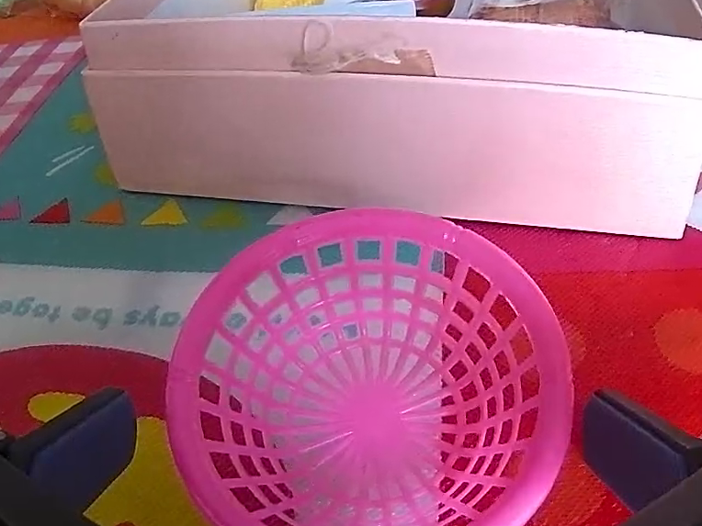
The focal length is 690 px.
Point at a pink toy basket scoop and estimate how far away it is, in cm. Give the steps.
Location: (370, 380)
Endpoints: (166, 396), (571, 396)
Apparent size = 571 - 166 = 405 px
True size ≈ 7.2 cm
Distance from the camera = focal length × true size / apparent size = 690 × 7.2 / 405 = 12.3 cm
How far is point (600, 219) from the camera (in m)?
0.204
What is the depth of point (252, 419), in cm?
12.4
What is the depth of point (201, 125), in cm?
21.6
